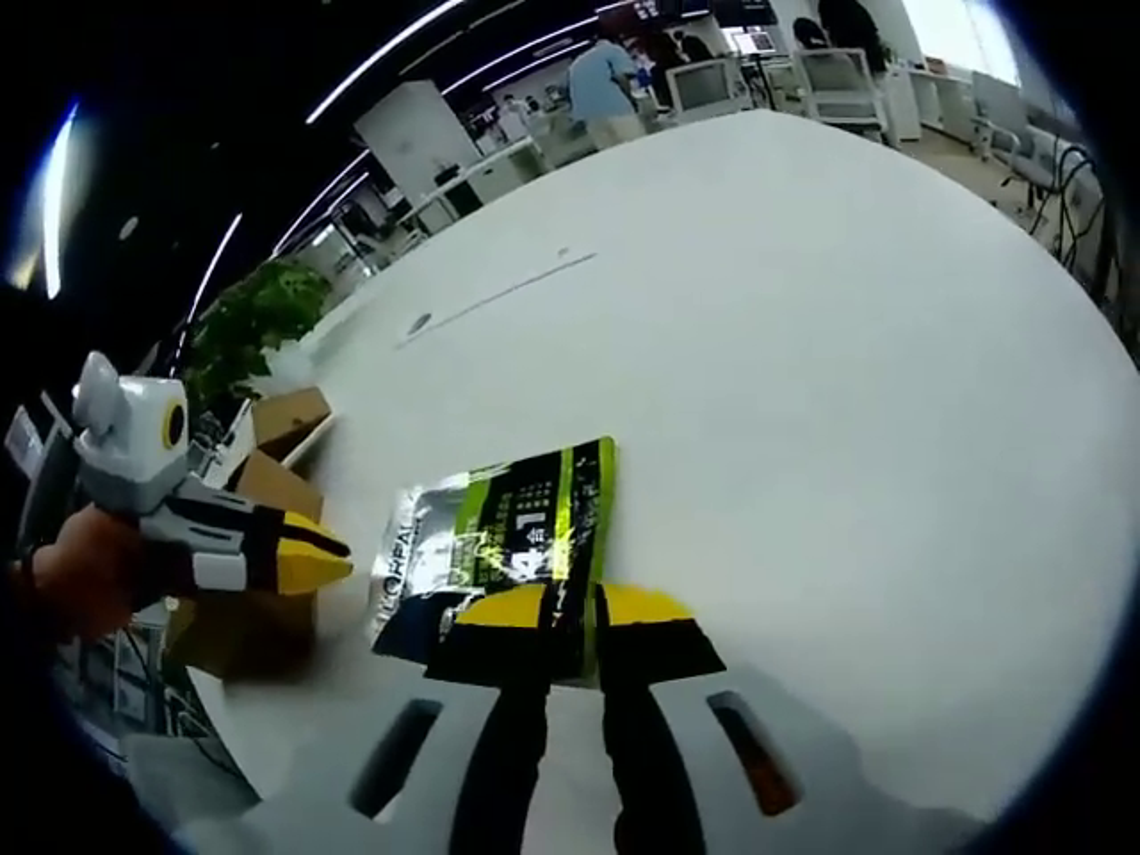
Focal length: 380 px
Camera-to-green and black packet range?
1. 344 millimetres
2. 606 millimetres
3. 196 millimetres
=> 3.
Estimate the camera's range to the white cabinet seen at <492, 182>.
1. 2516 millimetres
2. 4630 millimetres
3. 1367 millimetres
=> 1.
